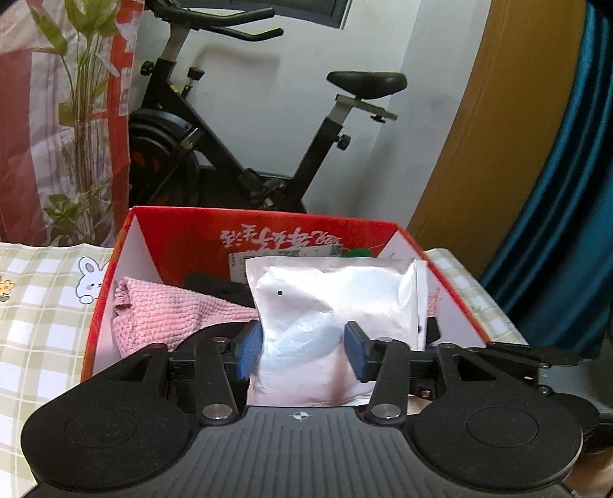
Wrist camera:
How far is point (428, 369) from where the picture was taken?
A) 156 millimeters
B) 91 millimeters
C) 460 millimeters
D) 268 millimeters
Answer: B
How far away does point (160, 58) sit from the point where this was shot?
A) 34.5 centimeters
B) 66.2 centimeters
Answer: B
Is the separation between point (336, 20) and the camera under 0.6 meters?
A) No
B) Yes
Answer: A
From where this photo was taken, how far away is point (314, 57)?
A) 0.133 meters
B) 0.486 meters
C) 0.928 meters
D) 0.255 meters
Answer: C
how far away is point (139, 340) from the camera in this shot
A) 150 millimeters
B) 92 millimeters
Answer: A
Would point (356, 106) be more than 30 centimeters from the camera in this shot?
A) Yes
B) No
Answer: A
